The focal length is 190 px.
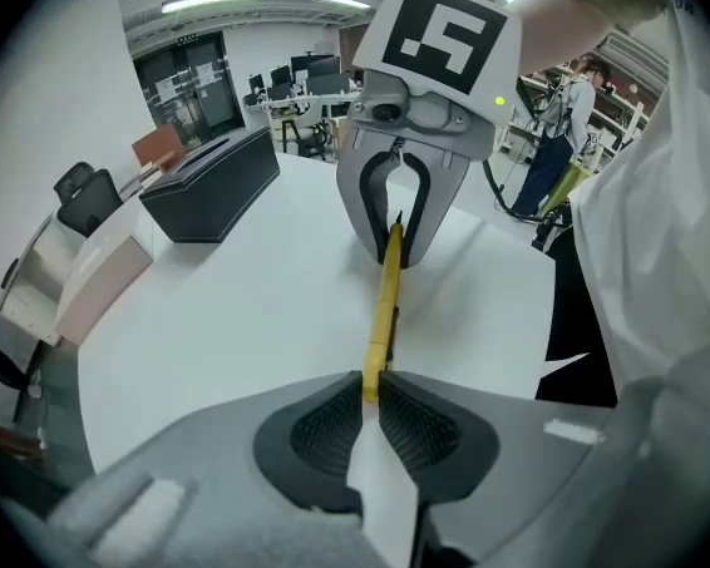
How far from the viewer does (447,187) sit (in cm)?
11.7

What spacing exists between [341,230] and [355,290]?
0.088 m

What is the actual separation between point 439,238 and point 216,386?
266 mm

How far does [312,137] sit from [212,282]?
259.4 cm

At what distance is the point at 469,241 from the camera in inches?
7.86

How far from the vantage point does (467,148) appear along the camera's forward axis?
9.4cm

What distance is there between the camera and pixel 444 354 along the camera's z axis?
0.132 metres

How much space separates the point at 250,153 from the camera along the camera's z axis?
0.783ft

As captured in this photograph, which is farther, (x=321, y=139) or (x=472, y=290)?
(x=321, y=139)

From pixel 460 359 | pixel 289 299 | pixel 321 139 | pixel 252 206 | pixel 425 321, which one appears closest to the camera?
pixel 460 359

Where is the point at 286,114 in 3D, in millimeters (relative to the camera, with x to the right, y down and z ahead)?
(-1236, -2953, 2532)

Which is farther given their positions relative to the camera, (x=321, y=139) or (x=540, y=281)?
(x=321, y=139)

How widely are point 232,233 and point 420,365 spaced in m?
0.278

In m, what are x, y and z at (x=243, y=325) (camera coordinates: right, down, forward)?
(-0.103, 0.039, 0.160)

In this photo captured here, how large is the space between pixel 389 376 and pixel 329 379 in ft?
0.118

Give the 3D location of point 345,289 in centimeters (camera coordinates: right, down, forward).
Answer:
(-0.9, 0.5, 17.6)

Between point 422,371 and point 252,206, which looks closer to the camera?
point 422,371

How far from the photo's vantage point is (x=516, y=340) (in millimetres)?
128

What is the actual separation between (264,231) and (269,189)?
119mm

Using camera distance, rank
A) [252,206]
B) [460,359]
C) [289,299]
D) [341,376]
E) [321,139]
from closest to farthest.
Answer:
[341,376] → [460,359] → [289,299] → [252,206] → [321,139]

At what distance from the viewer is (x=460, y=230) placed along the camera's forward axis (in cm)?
21.1

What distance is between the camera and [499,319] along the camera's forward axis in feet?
0.464

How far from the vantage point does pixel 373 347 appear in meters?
0.128
